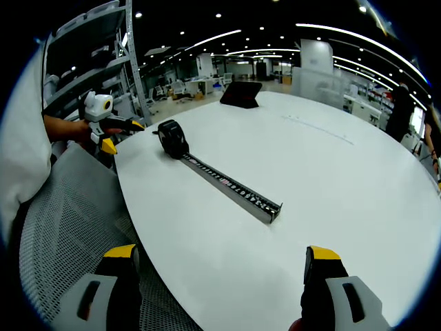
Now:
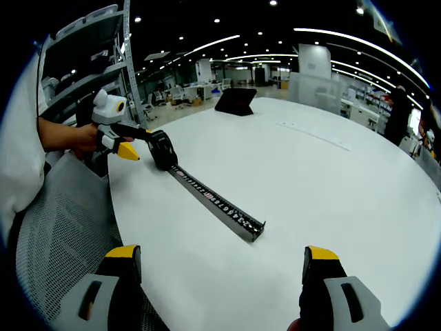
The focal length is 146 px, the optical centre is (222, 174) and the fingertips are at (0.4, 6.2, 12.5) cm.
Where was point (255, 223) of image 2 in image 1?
[272, 205]
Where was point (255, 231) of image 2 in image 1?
[273, 212]
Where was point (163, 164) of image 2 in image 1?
[175, 153]
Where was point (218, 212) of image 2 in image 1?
[234, 196]
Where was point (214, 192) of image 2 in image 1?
[229, 177]
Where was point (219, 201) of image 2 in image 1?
[235, 186]
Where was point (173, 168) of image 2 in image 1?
[185, 157]
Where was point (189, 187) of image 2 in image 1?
[204, 174]
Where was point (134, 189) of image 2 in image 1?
[145, 178]
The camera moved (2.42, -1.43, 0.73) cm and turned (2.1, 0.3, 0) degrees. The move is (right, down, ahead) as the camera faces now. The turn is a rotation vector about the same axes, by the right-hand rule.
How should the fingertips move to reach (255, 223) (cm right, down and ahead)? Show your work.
Match in image 1: (272, 205)
Lens distortion: small
Corrected for the turn = (272, 205) rotated by (-2.1, -0.3, 0) degrees = (272, 211)
Disparity in x = 272 - 255 = 17 px
Pixels from centre = 272 - 222 = 50 px
Depth = (focal length * move right - pixels from centre * move ahead) / disparity = (146 * 2.42 - 50 * 0.73) / 17 = (353.32 - 36.5) / 17 = 316.82 / 17 = 18.6 cm
Right of the camera: about 4.4 cm
Down from the camera: about 6.6 cm
Offset = (right, down, depth) - fingertips = (4.4, 6.6, 18.6) - (0.4, 6.2, 12.5) = (4.0, 0.4, 6.1) cm
Would closing now pinch that exact spot? no
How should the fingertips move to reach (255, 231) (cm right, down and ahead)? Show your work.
Match in image 1: (273, 212)
Lens distortion: small
Corrected for the turn = (273, 212) rotated by (-2.1, -0.3, 0) degrees = (273, 218)
Disparity in x = 273 - 255 = 18 px
Pixels from centre = 273 - 222 = 51 px
Depth = (focal length * move right - pixels from centre * move ahead) / disparity = (146 * 2.42 - 51 * 0.73) / 18 = (353.32 - 37.23) / 18 = 316.09 / 18 = 17.6 cm
Right of the camera: about 4.3 cm
Down from the camera: about 7.3 cm
Offset = (right, down, depth) - fingertips = (4.3, 7.3, 17.6) - (0.4, 6.2, 12.5) = (3.9, 1.1, 5.1) cm
Would closing now pinch that exact spot? no
